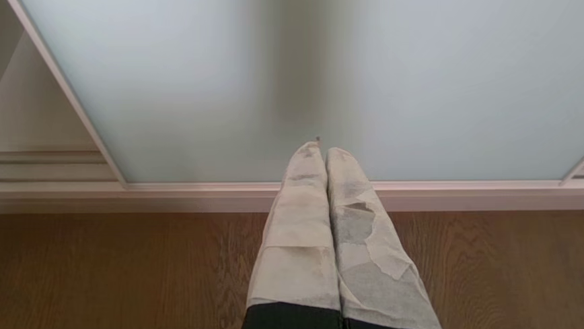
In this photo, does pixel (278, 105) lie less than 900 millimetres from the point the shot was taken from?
yes
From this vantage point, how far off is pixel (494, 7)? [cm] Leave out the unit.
51.6
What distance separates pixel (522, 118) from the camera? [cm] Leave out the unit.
68.7
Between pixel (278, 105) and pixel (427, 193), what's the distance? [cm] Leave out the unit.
38.0
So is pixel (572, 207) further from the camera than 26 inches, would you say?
yes
